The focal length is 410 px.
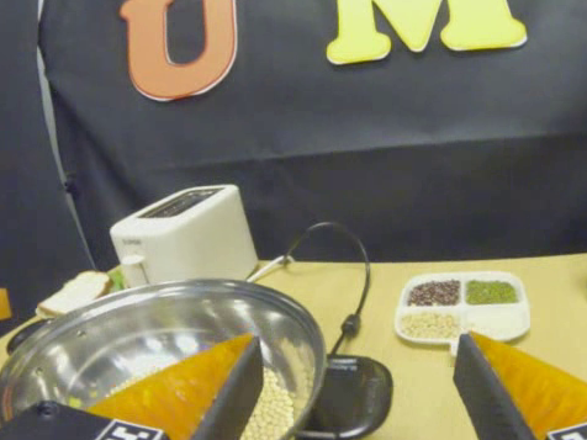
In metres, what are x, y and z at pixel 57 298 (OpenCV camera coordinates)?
(-0.366, 0.142, 0.522)

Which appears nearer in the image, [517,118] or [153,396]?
[153,396]

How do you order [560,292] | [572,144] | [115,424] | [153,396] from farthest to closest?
[572,144], [560,292], [153,396], [115,424]

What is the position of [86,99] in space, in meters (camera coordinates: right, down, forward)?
(-0.487, -0.297, 0.789)

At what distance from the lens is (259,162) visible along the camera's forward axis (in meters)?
0.760

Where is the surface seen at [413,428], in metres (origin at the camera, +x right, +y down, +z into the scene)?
(0.094, 0.207, 0.288)

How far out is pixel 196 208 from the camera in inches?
20.40

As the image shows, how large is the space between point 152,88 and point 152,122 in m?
0.083

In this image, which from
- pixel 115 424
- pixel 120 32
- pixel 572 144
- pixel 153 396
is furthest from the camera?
pixel 120 32

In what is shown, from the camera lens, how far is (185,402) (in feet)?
0.341

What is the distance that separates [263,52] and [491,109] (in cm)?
43.4

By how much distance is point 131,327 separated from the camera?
1.092 feet

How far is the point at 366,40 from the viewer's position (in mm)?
636

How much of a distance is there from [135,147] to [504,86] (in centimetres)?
75.0

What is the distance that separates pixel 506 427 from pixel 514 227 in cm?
65.0

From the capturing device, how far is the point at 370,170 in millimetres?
699

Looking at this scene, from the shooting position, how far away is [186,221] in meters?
0.482

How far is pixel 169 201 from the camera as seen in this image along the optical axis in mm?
619

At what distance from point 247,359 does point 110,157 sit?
0.835 m

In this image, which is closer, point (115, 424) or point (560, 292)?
point (115, 424)

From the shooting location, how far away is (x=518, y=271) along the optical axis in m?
0.497

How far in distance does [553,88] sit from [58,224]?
43.78 inches

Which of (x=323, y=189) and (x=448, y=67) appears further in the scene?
(x=323, y=189)
